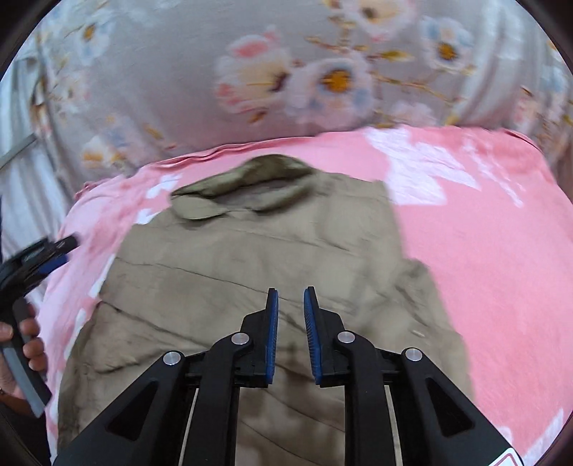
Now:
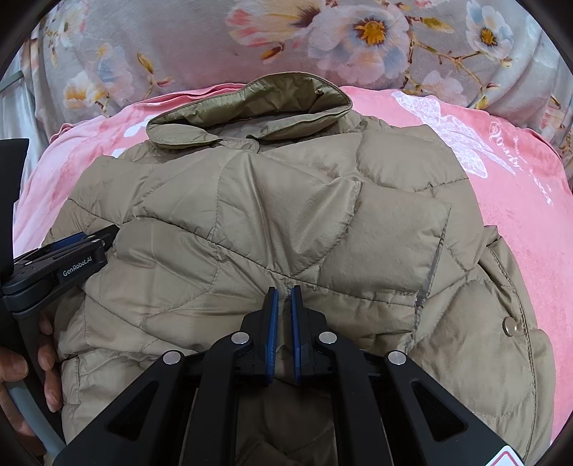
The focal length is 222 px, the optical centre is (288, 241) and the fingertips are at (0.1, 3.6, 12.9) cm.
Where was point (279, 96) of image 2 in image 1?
[265, 171]
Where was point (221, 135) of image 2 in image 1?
[228, 203]
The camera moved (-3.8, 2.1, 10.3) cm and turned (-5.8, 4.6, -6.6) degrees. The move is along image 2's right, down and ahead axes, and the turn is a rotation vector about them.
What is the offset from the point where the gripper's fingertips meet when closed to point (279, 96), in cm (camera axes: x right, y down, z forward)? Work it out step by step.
Same point in image 1: (265, 171)
Lens distortion: too large to triangulate
Depth ~ 22.6 cm
Right of the camera ~ -1.0 cm
Down from the camera ~ -17.3 cm
Offset = (right, down, depth) - fingertips = (-1.0, -17.3, 22.6) - (0.1, 3.6, 12.9) = (-1.1, -20.9, 9.7) cm
Between the fingers? no
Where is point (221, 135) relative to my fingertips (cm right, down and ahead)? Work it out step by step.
Same point in image 1: (228, 203)
Lens distortion: too large to triangulate
Depth ~ 23.7 cm
Right of the camera ~ -8.0 cm
Down from the camera ~ -12.8 cm
Offset = (right, down, depth) - fingertips = (-8.0, -12.8, 23.7) - (0.1, 3.6, 12.9) = (-8.1, -16.4, 10.8) cm
Between the fingers? no
